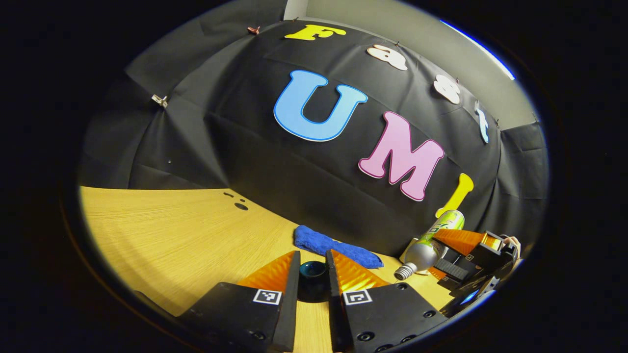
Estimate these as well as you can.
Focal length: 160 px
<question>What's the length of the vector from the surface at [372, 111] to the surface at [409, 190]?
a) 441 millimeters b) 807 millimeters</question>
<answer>a</answer>
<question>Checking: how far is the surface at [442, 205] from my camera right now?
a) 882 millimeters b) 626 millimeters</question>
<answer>b</answer>
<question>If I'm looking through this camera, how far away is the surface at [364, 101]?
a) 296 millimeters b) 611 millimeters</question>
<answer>b</answer>
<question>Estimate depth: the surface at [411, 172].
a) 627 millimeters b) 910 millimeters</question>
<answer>a</answer>
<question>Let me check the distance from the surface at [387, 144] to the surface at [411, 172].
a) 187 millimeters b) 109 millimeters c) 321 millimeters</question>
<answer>a</answer>
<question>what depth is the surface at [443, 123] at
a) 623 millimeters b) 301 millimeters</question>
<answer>a</answer>
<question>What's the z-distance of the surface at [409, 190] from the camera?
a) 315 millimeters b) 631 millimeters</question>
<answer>b</answer>
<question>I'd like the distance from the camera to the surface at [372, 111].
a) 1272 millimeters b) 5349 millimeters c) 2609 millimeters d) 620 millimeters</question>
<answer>d</answer>
